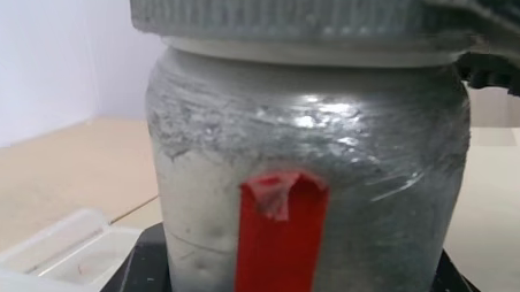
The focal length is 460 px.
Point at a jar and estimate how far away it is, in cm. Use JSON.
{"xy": [306, 270], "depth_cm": 5.6}
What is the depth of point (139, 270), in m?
0.072
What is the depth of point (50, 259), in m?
0.293
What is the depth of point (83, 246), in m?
0.311
